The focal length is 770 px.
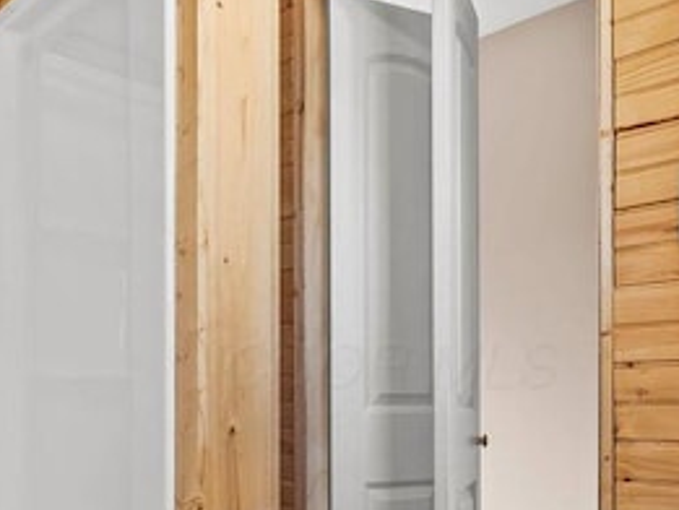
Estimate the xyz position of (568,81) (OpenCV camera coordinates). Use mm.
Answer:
(869, -633, 2947)

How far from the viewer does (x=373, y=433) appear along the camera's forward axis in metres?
1.98

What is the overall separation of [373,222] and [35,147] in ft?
2.71

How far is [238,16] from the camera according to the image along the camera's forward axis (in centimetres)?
139

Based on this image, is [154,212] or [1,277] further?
[1,277]

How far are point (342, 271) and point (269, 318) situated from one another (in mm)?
645

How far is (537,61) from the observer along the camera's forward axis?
3083 mm

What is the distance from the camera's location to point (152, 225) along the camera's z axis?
53.6 inches

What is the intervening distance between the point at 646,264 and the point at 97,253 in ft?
3.35

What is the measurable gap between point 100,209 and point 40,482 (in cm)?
60

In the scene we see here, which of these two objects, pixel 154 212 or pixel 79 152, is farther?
pixel 79 152

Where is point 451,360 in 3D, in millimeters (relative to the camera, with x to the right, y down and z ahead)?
(265, 252, 1763)

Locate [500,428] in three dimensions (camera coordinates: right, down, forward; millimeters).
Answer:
(652, 700, 2971)

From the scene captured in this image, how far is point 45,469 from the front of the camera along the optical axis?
1.62 meters

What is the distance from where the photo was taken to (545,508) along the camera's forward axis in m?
2.78

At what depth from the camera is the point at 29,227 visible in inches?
69.3

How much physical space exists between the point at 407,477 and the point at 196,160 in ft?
3.64

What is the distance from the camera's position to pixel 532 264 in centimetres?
296

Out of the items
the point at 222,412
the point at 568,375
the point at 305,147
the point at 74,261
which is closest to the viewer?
the point at 222,412

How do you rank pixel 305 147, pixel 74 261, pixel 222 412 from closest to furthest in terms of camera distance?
pixel 222 412 < pixel 74 261 < pixel 305 147

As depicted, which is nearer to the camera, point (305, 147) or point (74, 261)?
point (74, 261)

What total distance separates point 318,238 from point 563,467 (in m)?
1.42

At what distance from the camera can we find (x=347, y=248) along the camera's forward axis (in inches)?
79.6
